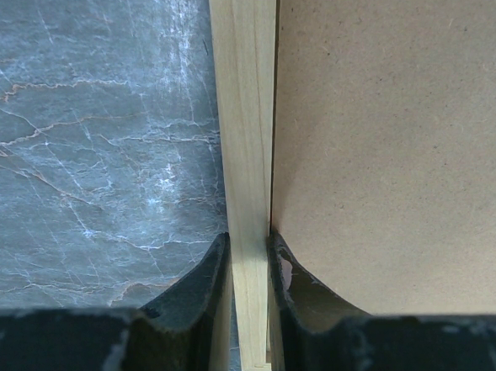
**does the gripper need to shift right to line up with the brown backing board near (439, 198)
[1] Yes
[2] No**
1

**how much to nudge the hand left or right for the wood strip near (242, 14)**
Left by 0.1 centimeters

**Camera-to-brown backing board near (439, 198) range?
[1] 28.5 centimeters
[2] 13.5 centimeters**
2

